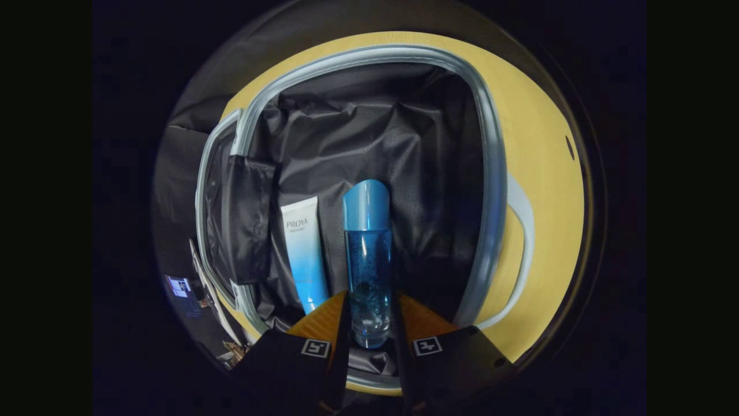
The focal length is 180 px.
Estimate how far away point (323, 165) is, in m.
0.172
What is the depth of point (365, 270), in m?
0.127
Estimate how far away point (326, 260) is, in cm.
17.1
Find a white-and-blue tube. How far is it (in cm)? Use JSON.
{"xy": [303, 248], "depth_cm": 16.5}
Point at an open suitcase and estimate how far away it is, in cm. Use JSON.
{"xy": [491, 190], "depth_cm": 8.8}
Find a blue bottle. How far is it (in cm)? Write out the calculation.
Pixel: (368, 254)
Edges: (347, 266), (391, 263)
Size in pixels = √((391 - 347)² + (266 - 263)²) = 44 px
True size ≈ 3.3 cm
Distance = focal length × true size / size in pixels = 180 × 3.3 / 44 = 13.5 cm
